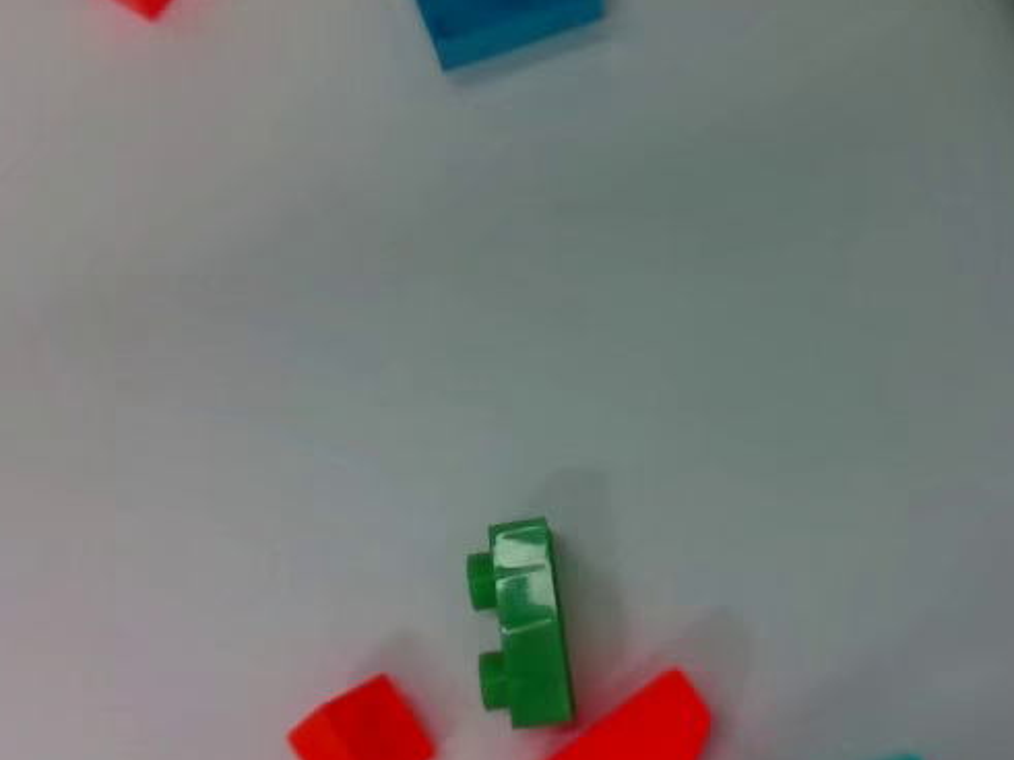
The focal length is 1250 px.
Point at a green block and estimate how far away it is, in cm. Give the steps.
Position in the image: (513, 579)
Opposite edges: (505, 525), (531, 725)
Size in pixels = √((531 - 505)² + (725 - 525)²) = 202 px
True size ≈ 3.1 cm
Distance = focal length · true size / size in pixels = 1250 · 3.1 / 202 = 19.2 cm
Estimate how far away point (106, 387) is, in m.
0.22
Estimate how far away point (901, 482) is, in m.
0.21
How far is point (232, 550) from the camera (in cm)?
21.0
